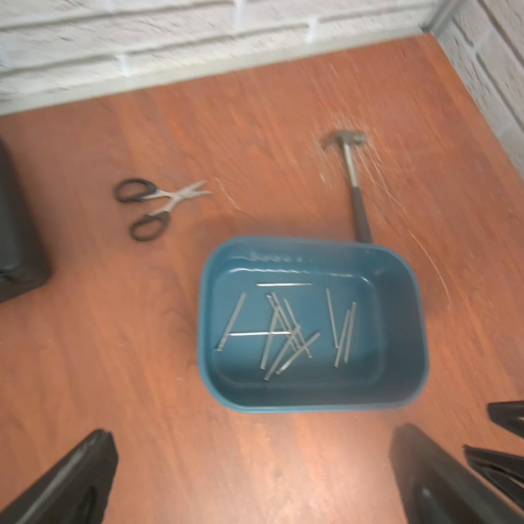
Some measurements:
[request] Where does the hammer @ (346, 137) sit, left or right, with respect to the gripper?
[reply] Right.
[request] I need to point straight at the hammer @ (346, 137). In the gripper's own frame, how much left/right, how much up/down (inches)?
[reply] Right 5.2 in, up 1.9 in.
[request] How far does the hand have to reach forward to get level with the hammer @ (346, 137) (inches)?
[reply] About 16.1 in.
